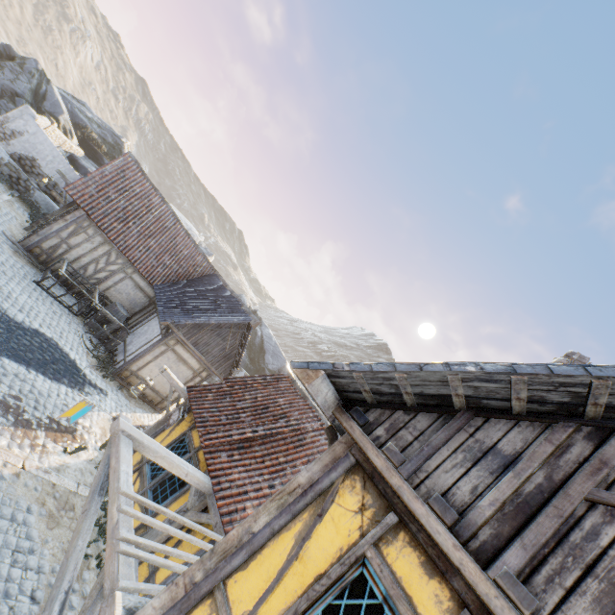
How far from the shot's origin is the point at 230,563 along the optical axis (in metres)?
3.13

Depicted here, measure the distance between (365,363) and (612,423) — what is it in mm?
2033

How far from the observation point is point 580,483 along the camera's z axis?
2.32m

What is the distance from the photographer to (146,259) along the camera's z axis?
15.6 m

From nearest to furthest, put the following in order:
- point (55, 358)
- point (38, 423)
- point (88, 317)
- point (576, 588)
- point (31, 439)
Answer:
point (576, 588), point (31, 439), point (38, 423), point (55, 358), point (88, 317)

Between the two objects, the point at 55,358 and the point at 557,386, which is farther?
the point at 55,358

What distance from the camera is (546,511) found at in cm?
229

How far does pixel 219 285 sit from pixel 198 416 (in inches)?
403

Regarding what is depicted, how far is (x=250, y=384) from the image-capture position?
1079 cm

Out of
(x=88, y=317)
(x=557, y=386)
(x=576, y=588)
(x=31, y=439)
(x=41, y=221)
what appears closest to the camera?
(x=576, y=588)

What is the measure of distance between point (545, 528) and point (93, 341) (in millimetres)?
15397

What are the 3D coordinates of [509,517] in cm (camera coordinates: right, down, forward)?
(156, 162, 237)

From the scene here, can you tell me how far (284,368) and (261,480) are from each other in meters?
5.06

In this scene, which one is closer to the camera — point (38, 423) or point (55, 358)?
point (38, 423)

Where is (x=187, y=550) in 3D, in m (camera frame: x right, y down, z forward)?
(-2.55, 5.17, 6.55)

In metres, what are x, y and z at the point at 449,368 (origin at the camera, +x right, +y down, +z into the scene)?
(1.26, 0.54, 2.73)

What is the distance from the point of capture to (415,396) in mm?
3166

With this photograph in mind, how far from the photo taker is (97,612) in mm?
3521

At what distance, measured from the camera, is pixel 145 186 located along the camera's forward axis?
1619 cm

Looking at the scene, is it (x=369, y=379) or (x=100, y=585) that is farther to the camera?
(x=100, y=585)

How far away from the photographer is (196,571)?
3256 millimetres

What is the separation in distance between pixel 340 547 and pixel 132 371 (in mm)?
12603

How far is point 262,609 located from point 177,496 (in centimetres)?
587
